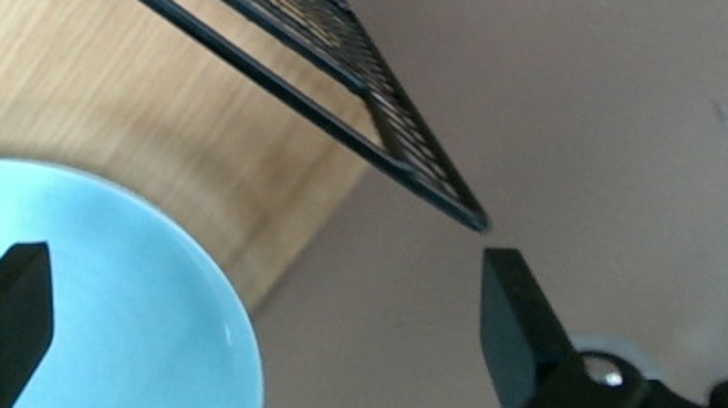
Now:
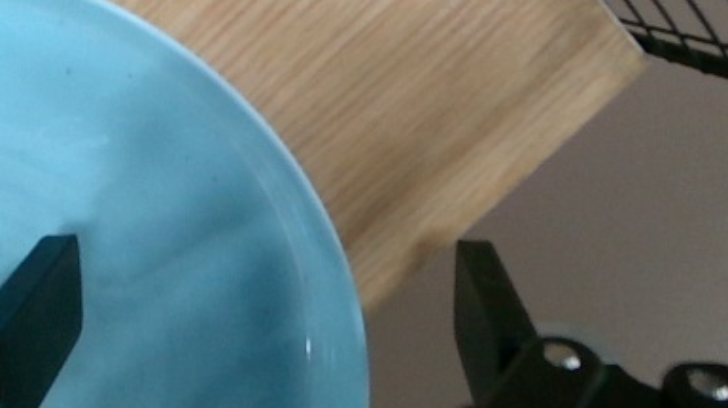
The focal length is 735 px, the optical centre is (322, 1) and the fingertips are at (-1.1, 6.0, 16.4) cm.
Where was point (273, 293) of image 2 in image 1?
[201, 313]
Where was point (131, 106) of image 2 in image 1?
[81, 206]
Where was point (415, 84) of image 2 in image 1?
[258, 159]
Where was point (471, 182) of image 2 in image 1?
[308, 209]
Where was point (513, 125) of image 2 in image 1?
[325, 171]
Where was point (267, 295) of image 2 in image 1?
[198, 314]
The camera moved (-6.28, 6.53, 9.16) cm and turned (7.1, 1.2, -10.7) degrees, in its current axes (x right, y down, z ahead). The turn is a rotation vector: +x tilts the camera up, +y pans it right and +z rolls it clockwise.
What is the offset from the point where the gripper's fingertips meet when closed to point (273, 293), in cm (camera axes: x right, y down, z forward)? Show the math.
Match in image 1: (201, 313)
Lens distortion: small
With the camera's turn undone = (201, 313) rotated by (-7.1, -1.2, 10.7) degrees = (109, 396)
Disparity in x = 109 - 273 = -164 px
Pixels from centre = 109 - 322 = -213 px
Depth = (focal length * move right - pixels from centre * move ahead) / disparity = (735 * (-6.28) - (-213) * 9.16) / (-164) = (-4615.8 - (-1951.08)) / (-164) = -2664.72 / (-164) = 16.2 cm
Right of the camera = (x - centre x) * depth / focal length = (273 - 322) * 16.2 / 735 = -1.1 cm
Down from the camera = (y - centre y) * depth / focal length = (293 - 1) * 16.2 / 735 = 6.4 cm
Offset = (right, down, depth) - fingertips = (-1.1, 6.4, 16.2) - (-1.1, 6.0, 16.4) = (0.0, 0.4, -0.2) cm
Between the fingers? yes
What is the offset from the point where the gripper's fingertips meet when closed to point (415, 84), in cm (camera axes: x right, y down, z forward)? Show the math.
Match in image 1: (258, 159)
Lens distortion: small
With the camera's turn undone = (258, 159) rotated by (-7.1, -1.2, 10.7) degrees = (202, 240)
Disparity in x = 202 - 415 = -213 px
Pixels from centre = 202 - 322 = -120 px
Depth = (focal length * move right - pixels from centre * move ahead) / disparity = (735 * (-6.28) - (-120) * 9.16) / (-213) = (-4615.8 - (-1099.2)) / (-213) = -3516.6 / (-213) = 16.5 cm
Right of the camera = (x - centre x) * depth / focal length = (415 - 322) * 16.5 / 735 = 2.1 cm
Down from the camera = (y - centre y) * depth / focal length = (84 - 1) * 16.5 / 735 = 1.9 cm
Offset = (right, down, depth) - fingertips = (2.1, 1.9, 16.5) - (-1.1, 6.0, 16.4) = (3.2, -4.1, 0.1) cm
Between the fingers? no
